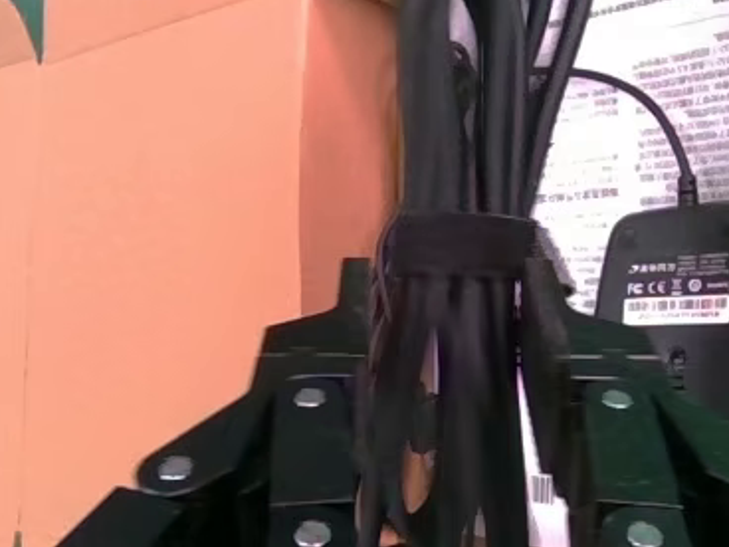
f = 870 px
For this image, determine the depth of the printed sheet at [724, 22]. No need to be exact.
About 25 cm
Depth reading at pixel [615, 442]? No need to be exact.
About 11 cm
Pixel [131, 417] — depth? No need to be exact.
About 36 cm
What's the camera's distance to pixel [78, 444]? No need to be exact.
About 39 cm
